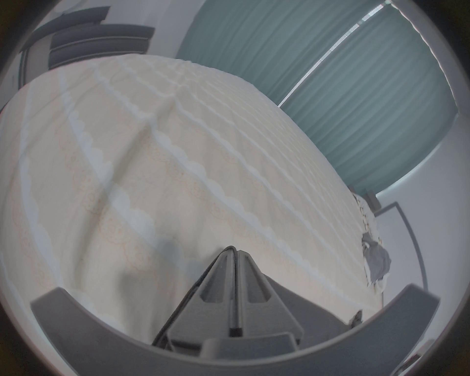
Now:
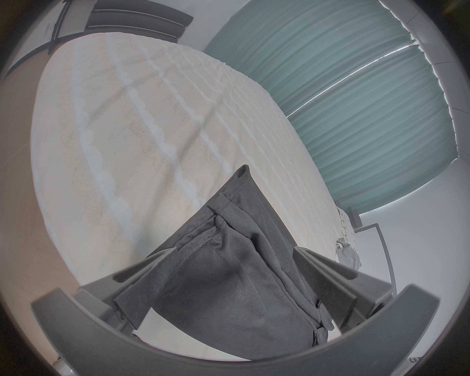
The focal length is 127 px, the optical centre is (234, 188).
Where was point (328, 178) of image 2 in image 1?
[338, 163]
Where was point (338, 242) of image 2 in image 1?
[363, 241]
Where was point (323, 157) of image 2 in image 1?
[327, 141]
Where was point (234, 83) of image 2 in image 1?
[202, 80]
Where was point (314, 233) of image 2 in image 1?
[341, 257]
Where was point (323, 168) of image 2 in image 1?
[330, 153]
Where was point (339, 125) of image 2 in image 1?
[338, 102]
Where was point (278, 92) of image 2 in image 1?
[264, 82]
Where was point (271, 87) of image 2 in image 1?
[255, 77]
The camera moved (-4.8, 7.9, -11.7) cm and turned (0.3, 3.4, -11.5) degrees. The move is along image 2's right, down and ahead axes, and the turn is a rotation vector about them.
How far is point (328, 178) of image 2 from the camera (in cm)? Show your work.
Match in image 1: (338, 163)
Lens distortion: too large to triangulate
Depth by eye ≈ 143.9 cm
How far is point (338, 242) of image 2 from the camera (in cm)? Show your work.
Match in image 1: (363, 241)
Lens distortion: too large to triangulate
Depth by eye ≈ 62.3 cm
